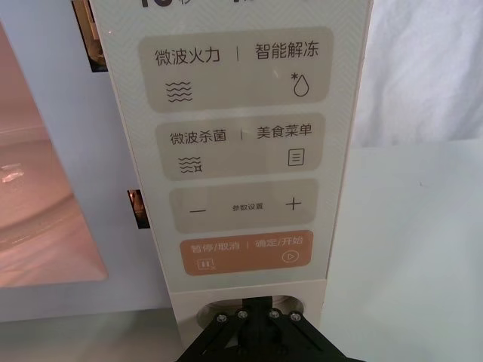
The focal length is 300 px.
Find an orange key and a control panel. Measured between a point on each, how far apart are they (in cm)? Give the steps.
Orange key: at (246, 252), depth ≈ 13.4 cm
Control panel: at (233, 143), depth ≈ 10.5 cm
Difference in the image plane ≈ 4.5 cm
Depth difference = 13.4 - 10.5 = 2.9 cm
Total distance = √(difference in the image plane² + depth difference²) = √(4.5² + 2.9²) = 5.4 cm
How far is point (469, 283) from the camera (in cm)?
21.9
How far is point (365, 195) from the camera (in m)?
0.32
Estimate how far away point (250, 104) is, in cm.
9.7
